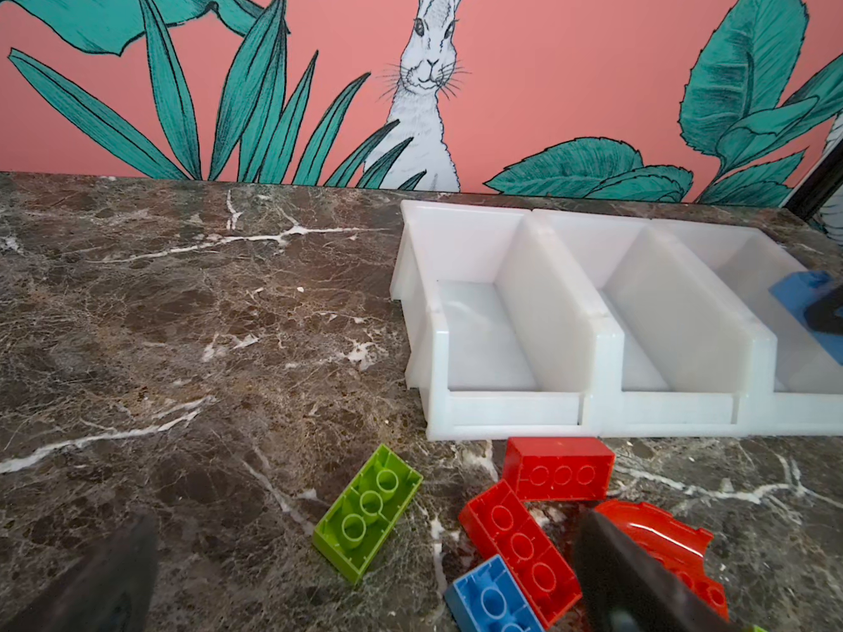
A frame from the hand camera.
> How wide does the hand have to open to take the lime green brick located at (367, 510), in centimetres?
3.2 cm.
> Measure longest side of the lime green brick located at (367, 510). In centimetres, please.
6.6 cm.
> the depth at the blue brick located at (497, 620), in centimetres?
21.7 cm.
